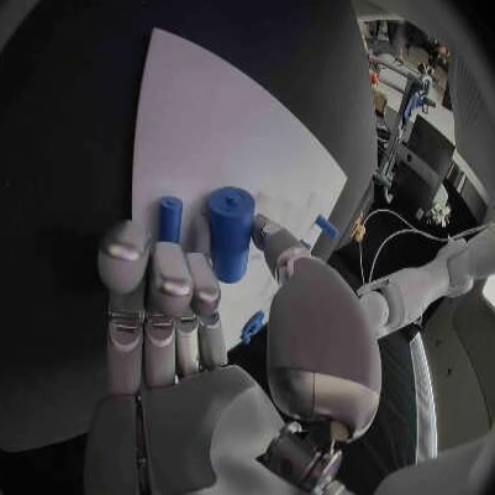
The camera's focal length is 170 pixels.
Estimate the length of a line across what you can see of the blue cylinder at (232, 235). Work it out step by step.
Real size: about 2.7 cm
Edges: (211, 235), (249, 235)
Apparent size = 249 - 211 = 38 px
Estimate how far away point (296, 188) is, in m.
0.178
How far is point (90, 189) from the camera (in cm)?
6.7
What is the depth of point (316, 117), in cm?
13.2
